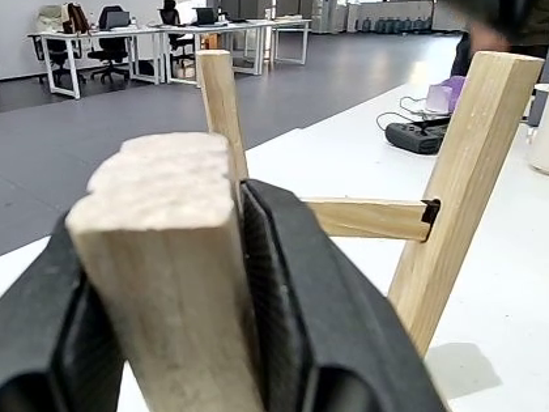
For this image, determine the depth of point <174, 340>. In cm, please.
6.8

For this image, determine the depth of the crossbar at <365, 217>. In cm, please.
22.4

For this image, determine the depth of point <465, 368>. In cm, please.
32.8

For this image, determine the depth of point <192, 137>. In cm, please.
9.0

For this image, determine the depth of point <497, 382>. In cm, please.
31.9

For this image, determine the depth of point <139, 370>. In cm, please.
7.2

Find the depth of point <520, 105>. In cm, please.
20.0

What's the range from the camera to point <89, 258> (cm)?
5.8

